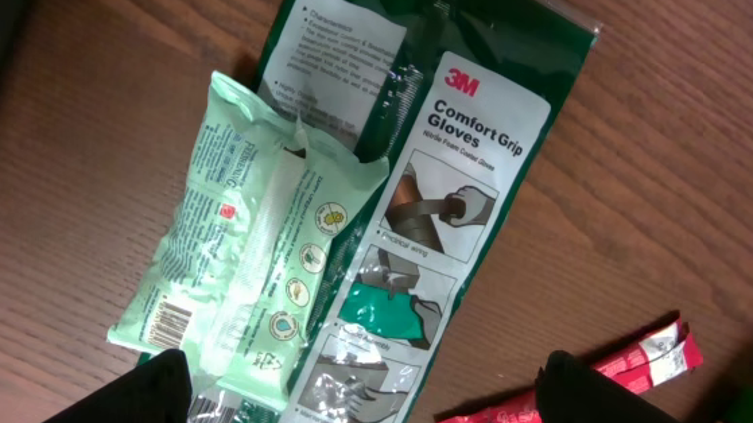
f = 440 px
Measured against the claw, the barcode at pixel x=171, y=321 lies left.
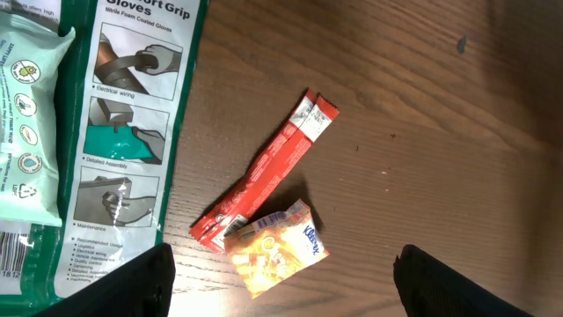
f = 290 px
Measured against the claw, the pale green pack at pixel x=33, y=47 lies left.
